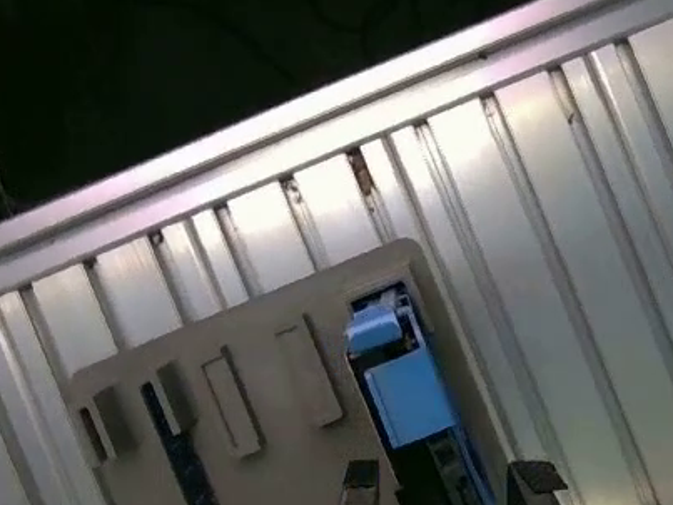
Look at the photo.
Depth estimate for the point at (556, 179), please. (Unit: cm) 35.5 cm
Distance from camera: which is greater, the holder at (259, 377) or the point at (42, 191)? the point at (42, 191)
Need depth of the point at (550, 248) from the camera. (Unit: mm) 359 mm
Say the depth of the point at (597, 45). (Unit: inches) 13.8 in
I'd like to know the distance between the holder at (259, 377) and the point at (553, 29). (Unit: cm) 25.3 cm
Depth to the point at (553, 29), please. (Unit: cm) 36.0 cm
